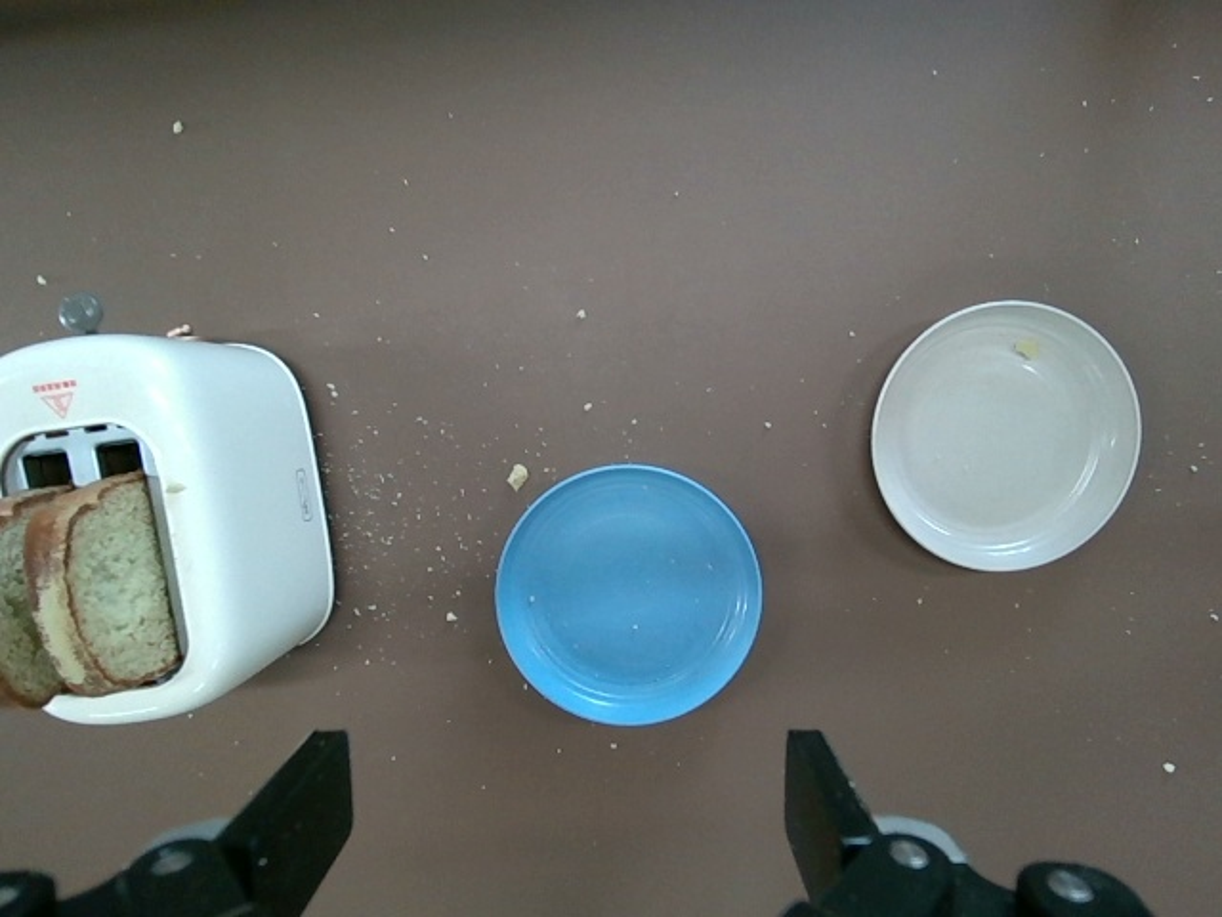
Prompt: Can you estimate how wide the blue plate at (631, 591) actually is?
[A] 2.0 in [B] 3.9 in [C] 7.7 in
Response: C

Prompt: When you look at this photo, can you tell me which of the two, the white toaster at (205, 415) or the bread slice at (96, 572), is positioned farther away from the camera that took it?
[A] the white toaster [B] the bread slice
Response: A

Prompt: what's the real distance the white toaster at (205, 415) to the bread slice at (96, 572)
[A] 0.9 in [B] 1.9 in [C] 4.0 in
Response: C

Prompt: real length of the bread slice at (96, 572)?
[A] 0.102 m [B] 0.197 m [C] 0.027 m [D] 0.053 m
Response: A

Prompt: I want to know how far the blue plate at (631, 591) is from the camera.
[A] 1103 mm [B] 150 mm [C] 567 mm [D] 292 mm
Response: C

